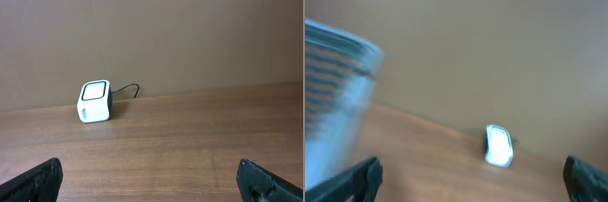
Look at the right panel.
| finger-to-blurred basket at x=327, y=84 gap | 15.5 inches |
